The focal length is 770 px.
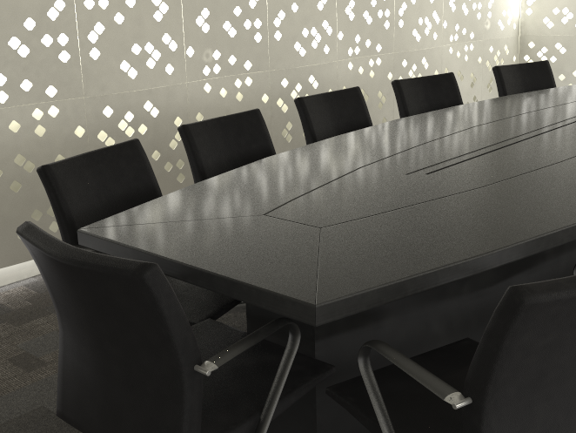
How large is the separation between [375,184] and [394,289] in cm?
73

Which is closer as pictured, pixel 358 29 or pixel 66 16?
pixel 66 16

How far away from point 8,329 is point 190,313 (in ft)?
3.88

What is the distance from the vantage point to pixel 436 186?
6.87ft

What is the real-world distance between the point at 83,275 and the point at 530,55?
222 inches

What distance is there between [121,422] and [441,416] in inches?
24.2

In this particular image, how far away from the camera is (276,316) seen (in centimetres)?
185

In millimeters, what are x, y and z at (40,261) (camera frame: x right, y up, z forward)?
(-486, -89, 1505)

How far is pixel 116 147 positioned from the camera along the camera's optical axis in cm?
229

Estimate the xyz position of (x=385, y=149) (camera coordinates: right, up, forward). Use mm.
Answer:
(326, 224, 2579)

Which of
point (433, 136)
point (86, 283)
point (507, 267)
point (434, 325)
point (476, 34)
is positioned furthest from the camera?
point (476, 34)

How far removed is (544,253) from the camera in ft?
7.36

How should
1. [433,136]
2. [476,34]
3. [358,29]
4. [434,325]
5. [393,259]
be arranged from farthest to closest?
1. [476,34]
2. [358,29]
3. [433,136]
4. [434,325]
5. [393,259]

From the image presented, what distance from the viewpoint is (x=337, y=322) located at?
180cm

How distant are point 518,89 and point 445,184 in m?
2.25

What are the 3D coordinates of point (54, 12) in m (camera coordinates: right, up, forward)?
(-1.00, 0.87, 3.25)

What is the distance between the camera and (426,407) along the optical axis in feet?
4.99

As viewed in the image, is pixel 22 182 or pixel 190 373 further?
pixel 22 182

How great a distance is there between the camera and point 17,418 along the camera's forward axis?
2.25 metres

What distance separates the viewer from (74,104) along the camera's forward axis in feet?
10.9

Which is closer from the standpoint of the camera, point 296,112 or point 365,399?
point 365,399

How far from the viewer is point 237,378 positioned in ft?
5.40

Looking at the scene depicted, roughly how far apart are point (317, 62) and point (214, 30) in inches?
31.6
